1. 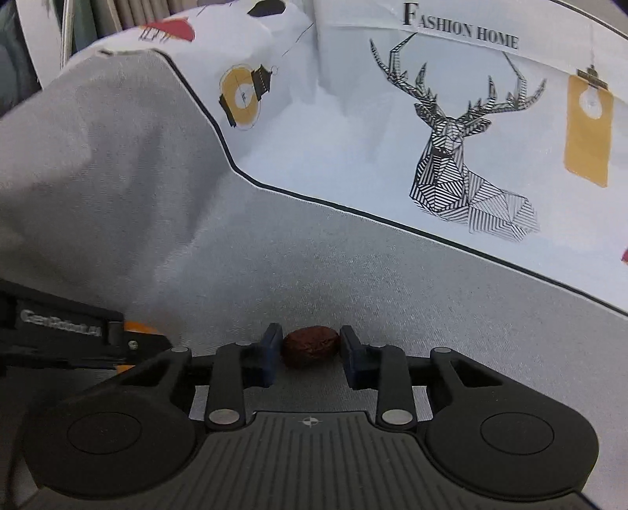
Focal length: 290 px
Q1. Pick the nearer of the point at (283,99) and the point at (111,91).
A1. The point at (111,91), I think.

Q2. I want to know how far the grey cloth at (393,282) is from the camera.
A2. 19.5 cm, roughly.

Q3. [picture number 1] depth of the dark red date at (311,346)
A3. It's roughly 14.7 cm from the lens.

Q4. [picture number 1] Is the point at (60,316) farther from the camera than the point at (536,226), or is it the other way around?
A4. The point at (536,226) is more distant.

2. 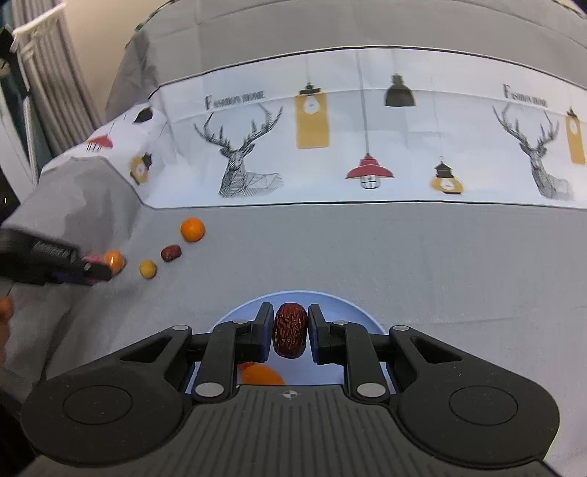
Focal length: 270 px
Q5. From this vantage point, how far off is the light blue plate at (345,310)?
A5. 26.7 cm.

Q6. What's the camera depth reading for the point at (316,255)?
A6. Roughly 35.4 cm.

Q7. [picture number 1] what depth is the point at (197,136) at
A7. 20.9 cm, roughly.

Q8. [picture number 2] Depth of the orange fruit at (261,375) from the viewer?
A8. That's 21.9 cm.

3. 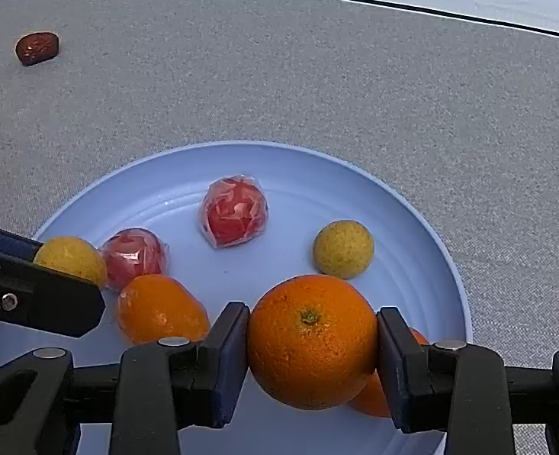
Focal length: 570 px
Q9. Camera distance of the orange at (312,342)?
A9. That's 12.9 cm.

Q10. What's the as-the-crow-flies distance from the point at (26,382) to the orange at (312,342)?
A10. Somewhere around 6.6 cm.

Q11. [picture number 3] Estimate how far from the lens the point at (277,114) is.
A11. 33.3 cm or so.

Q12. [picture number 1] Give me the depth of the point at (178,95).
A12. Close to 18.3 cm.

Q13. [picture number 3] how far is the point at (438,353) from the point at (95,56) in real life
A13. About 35.1 cm, straight-line.

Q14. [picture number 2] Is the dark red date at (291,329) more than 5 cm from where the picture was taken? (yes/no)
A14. yes

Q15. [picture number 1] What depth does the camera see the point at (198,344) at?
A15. Maybe 18.0 cm.

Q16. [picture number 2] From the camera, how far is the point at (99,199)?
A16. 38.7 cm from the camera.

